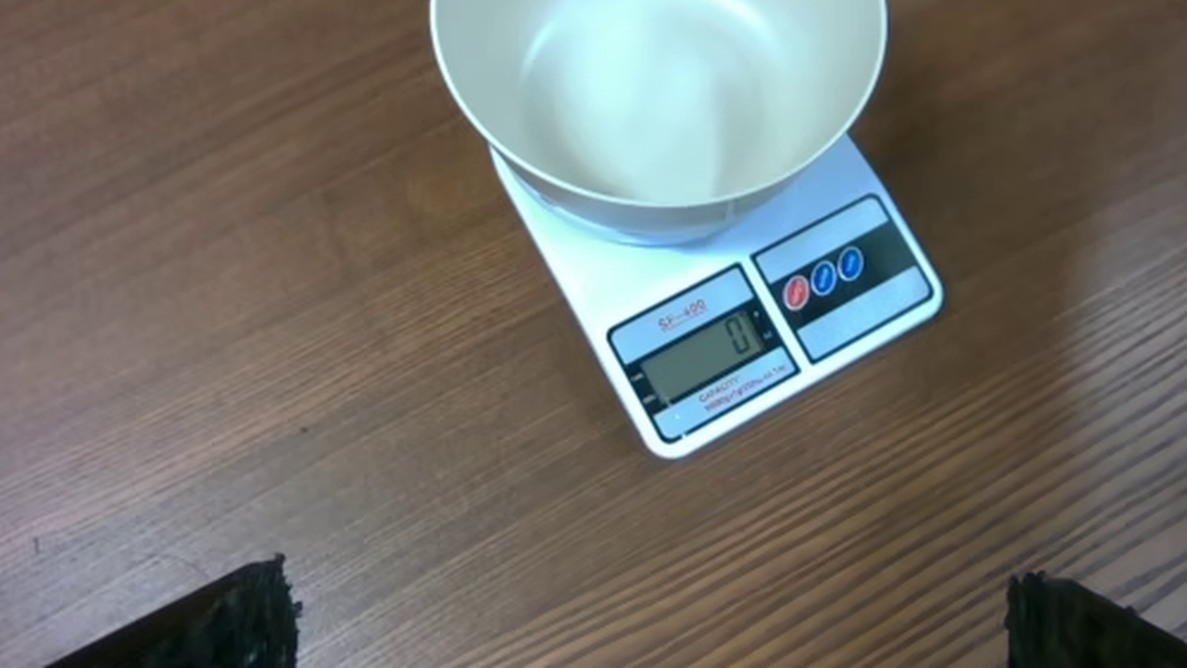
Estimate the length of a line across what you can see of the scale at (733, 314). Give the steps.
Actual size: about 14.9 cm
Edge pixels: (577, 315), (864, 161)
Size in the image = sqrt((864 - 577)^2 + (315 - 161)^2) = 326 px
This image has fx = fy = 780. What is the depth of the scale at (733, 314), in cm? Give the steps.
Depth = focal length * actual size / size in the image = 780 * 14.9 / 326 = 35.7 cm
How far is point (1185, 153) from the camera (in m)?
0.391
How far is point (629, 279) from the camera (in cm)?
33.3
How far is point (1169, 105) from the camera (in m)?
0.399
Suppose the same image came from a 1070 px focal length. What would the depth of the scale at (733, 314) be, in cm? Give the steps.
Depth = focal length * actual size / size in the image = 1070 * 14.9 / 326 = 48.9 cm
